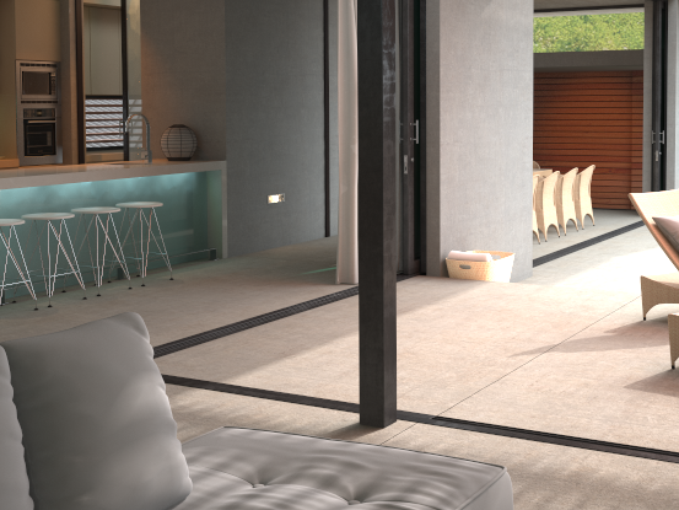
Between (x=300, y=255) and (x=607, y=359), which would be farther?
(x=300, y=255)

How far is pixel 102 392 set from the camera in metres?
2.59

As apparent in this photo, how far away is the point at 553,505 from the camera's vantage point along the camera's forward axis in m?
3.87

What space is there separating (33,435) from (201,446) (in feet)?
2.84

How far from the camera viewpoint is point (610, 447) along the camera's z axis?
14.7 feet

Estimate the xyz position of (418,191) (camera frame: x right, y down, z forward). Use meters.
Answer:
(0.66, -0.54, 9.06)

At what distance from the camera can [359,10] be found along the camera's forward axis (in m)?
4.59

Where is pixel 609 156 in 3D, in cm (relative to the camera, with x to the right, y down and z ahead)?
(525, -191, 2100)

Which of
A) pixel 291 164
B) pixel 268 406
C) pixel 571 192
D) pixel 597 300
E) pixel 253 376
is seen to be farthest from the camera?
pixel 571 192

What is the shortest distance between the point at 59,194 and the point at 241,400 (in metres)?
3.75

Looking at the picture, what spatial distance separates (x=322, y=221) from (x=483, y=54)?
9.33ft

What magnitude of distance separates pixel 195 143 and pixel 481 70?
2.69 metres

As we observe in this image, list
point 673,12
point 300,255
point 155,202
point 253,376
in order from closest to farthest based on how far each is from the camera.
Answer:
point 253,376 → point 155,202 → point 300,255 → point 673,12

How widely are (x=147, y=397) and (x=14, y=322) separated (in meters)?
4.72

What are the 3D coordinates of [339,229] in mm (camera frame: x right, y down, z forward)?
(0, -204, 8467)

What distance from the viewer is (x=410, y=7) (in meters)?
8.70

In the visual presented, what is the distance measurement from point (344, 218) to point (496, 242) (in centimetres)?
210

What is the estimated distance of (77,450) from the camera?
2508 mm

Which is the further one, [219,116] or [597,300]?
[219,116]

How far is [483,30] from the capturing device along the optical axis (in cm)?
951

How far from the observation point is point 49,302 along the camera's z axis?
25.1 ft

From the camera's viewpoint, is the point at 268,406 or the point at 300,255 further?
the point at 300,255

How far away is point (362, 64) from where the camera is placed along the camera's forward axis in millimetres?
4611
